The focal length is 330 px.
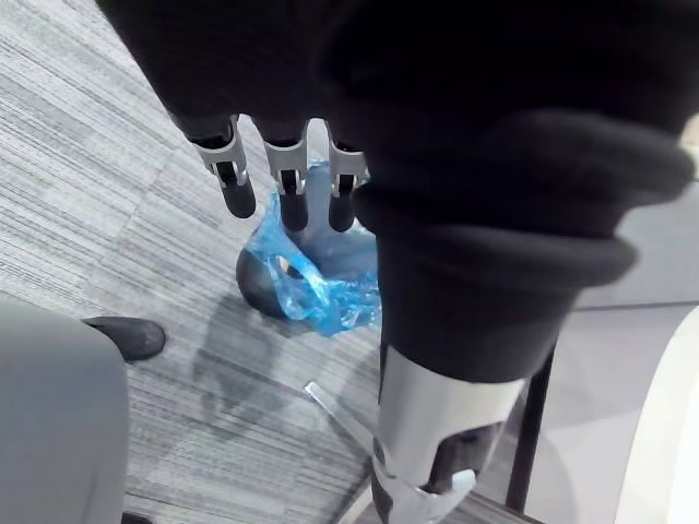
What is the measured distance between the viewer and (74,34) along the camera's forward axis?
51.1cm

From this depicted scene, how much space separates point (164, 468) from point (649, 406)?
2.042 feet

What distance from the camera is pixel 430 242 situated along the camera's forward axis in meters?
0.050

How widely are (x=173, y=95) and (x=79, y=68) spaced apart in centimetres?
64.0

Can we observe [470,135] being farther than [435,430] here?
No

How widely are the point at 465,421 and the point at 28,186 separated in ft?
2.160

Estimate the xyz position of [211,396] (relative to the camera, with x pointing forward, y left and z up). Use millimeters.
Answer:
(561, 250, -210)

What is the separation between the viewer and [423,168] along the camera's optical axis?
49 mm

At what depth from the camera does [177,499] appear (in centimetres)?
52.4

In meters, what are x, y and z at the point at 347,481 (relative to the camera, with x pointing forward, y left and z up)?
(0.665, 0.022, -0.421)

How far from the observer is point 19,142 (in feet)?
1.534

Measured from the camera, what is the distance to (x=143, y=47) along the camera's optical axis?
6.7 cm

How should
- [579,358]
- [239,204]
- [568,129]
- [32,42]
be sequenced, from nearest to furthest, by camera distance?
[568,129] → [239,204] → [32,42] → [579,358]

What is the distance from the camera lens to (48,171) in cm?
48.2

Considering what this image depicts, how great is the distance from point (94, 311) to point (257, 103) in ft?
1.849

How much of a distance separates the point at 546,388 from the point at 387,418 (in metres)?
1.138

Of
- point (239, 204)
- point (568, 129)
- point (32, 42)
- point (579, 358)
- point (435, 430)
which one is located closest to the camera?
point (568, 129)

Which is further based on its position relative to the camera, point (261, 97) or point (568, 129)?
point (261, 97)

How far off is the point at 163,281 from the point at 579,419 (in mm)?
1052

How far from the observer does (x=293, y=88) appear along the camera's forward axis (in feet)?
0.236

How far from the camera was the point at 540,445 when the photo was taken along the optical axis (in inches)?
37.31

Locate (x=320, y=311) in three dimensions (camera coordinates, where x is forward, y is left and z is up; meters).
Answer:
(0.418, 0.049, -0.049)
